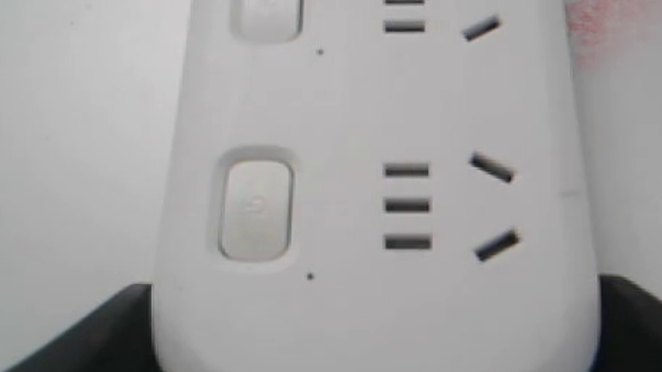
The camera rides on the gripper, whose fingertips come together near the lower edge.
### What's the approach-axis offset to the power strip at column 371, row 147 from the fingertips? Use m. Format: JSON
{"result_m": 0.005}

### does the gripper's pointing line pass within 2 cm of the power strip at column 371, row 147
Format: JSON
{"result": false}

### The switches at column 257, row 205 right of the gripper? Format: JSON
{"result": false}

